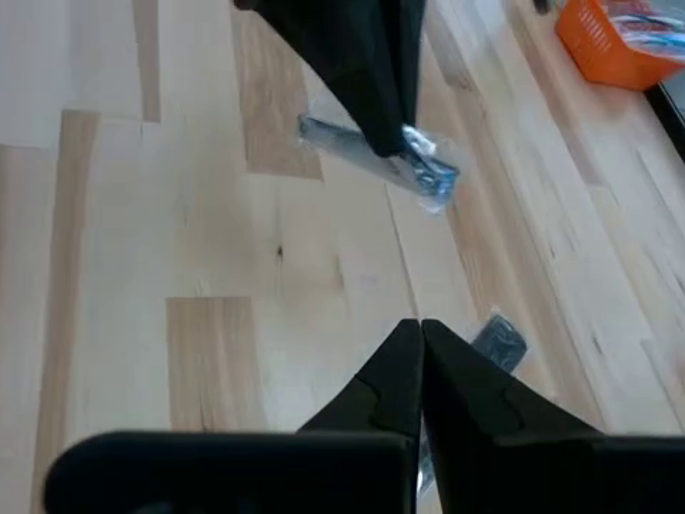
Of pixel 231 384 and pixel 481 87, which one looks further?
pixel 481 87

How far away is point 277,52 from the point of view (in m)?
0.32

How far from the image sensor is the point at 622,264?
37.9 cm

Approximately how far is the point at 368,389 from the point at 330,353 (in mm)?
167

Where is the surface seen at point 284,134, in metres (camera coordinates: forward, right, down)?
(0.289, -0.035, -0.075)

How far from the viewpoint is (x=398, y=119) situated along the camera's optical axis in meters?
0.18

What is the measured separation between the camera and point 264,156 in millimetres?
275

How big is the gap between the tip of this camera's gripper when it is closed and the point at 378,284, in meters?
0.16

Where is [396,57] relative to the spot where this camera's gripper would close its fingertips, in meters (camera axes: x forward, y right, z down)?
(0.065, 0.001, -0.094)

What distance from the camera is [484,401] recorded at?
2.56 inches

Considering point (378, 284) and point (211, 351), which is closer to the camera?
point (211, 351)

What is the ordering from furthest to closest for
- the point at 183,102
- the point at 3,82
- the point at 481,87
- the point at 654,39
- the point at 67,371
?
the point at 654,39 → the point at 481,87 → the point at 183,102 → the point at 3,82 → the point at 67,371

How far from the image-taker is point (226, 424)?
200 millimetres

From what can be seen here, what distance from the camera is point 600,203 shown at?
407 mm

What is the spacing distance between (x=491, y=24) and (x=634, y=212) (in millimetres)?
243

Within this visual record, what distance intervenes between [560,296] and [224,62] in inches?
10.99

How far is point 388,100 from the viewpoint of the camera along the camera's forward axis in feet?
0.57

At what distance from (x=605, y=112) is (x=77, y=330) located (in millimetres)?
545

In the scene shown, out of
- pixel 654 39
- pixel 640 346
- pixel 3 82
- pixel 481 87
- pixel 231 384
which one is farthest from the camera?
pixel 654 39

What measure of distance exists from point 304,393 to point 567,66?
49.1 centimetres

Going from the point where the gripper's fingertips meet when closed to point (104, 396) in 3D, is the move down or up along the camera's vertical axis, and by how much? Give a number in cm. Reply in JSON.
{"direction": "down", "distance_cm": 3.6}

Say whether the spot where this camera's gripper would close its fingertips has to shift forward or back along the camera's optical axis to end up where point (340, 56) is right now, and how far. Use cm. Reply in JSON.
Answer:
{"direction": "forward", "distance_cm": 6.2}

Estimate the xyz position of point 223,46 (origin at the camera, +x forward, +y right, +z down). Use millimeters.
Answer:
(301, -76, -135)

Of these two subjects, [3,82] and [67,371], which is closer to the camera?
[67,371]

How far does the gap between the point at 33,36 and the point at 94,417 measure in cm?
19.7

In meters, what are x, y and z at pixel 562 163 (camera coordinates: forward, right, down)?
(0.412, 0.204, -0.086)

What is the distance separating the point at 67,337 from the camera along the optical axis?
0.19 metres
